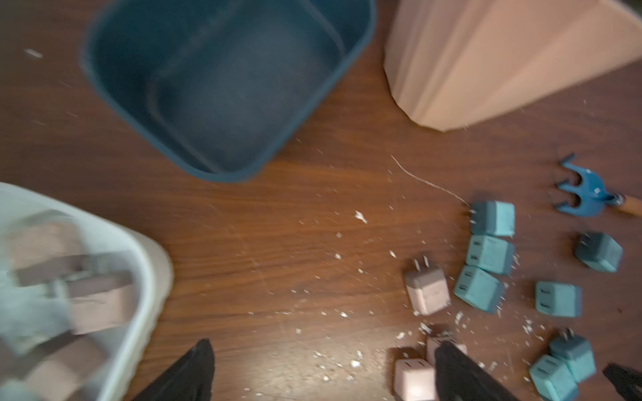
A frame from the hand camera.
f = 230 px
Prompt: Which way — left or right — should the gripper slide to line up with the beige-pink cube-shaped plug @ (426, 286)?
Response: right

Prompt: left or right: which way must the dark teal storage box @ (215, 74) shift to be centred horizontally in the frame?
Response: right

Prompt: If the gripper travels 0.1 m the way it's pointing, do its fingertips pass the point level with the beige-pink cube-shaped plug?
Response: no

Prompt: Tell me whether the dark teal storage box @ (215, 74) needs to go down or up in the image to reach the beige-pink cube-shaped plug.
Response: down

